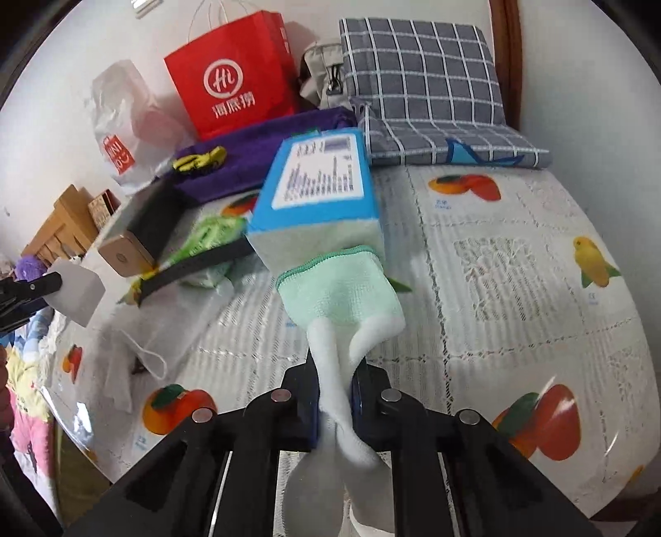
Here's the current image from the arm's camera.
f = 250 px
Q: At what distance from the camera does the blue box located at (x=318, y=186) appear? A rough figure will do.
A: 17 centimetres
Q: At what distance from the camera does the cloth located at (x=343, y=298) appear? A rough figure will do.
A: 13 centimetres
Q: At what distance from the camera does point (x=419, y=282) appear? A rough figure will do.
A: 18 centimetres
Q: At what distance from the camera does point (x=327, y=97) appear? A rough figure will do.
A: 38 centimetres
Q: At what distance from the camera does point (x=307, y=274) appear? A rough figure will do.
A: 14 centimetres
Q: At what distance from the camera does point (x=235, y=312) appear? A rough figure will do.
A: 19 centimetres
